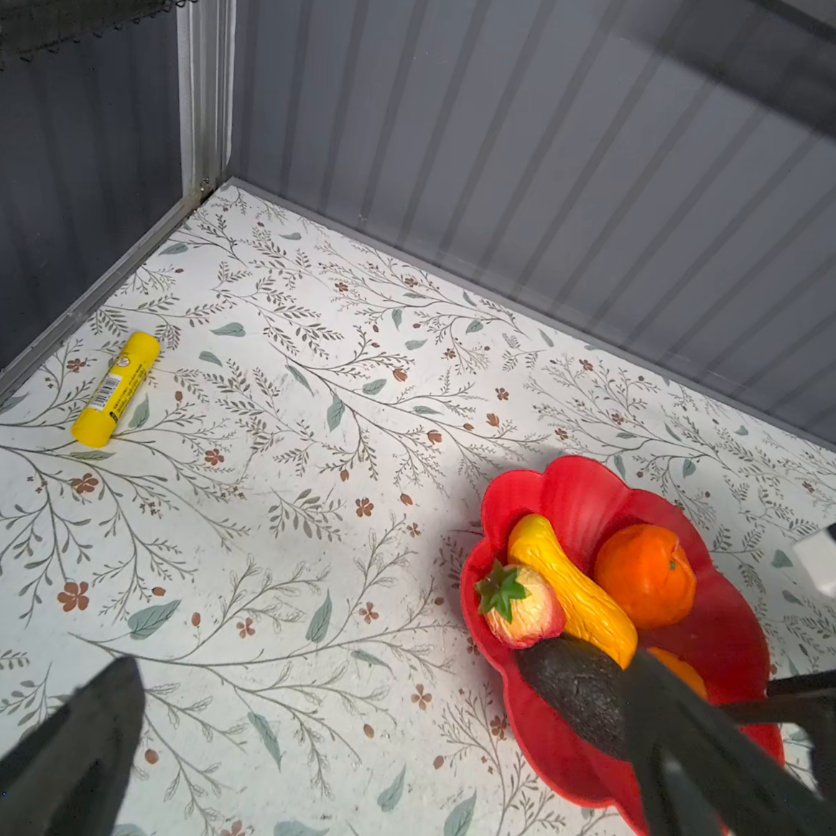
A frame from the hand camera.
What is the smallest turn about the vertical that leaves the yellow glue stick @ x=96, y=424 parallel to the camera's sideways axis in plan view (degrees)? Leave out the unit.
82
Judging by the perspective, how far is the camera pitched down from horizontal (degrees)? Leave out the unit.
49
